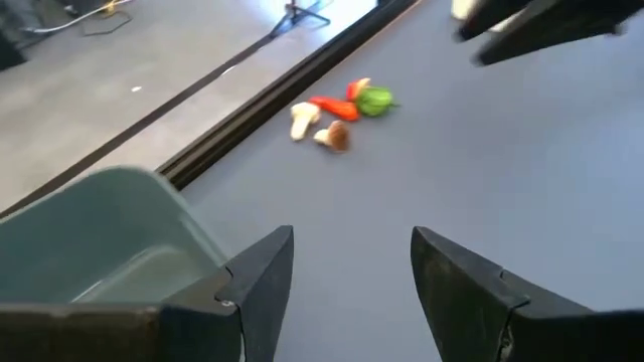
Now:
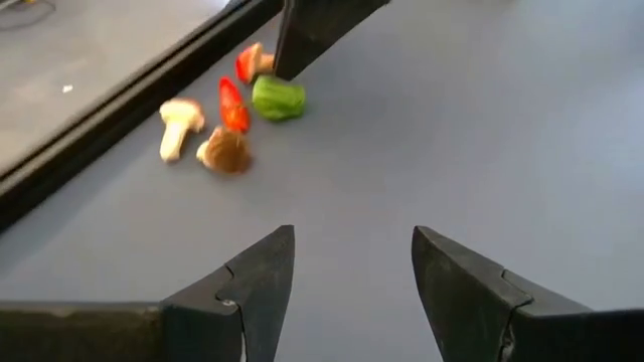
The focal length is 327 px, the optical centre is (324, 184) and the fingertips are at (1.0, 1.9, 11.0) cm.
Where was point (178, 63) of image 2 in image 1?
[301, 78]
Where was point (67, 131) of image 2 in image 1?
[232, 119]
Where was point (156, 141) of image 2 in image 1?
[287, 127]
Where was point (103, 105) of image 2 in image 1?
[253, 103]
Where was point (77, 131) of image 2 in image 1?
[238, 120]
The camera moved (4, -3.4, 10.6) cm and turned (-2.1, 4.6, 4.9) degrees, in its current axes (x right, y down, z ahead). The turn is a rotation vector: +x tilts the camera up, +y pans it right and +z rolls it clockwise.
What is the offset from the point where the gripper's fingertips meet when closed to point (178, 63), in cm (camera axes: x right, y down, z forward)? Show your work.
Match in image 1: (301, 78)
Lens distortion: small
Corrected for the turn = (301, 78) rotated by (2.1, -4.6, -4.9) degrees = (264, 67)
Shift in x = 264 − 178 = 86 px
Pixels from centre = 264 − 324 = -60 px
Depth = (focal length × move right − pixels from centre × move ahead) ÷ shift = (327 × 4 − (-60) × 10.6) ÷ 86 = (1308 − (-636)) ÷ 86 = 1944 ÷ 86 = 22.6 cm
Right of the camera ≈ -10.3 cm
Down from the camera ≈ -8.5 cm
Offset = (right, down, depth) − fingertips = (-10.3, -8.5, 22.6) − (1.0, 1.9, 11.0) = (-11.3, -10.4, 11.6) cm
Would the fingertips close on that exact spot? no
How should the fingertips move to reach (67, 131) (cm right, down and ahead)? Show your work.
Match in image 1: (232, 119)
Lens distortion: small
Corrected for the turn = (232, 119) rotated by (2.1, -4.6, -4.9) degrees = (196, 114)
Shift in x = 196 − 67 = 129 px
Pixels from centre = 196 − 324 = -128 px
Depth = (focal length × move right − pixels from centre × move ahead) ÷ shift = (327 × 4 − (-128) × 10.6) ÷ 129 = (1308 − (-1356.8)) ÷ 129 = 2664.8 ÷ 129 = 20.7 cm
Right of the camera ≈ -16.5 cm
Down from the camera ≈ -3.4 cm
Offset = (right, down, depth) − fingertips = (-16.5, -3.4, 20.7) − (1.0, 1.9, 11.0) = (-17.5, -5.3, 9.7) cm
Would the fingertips close on that exact spot? no
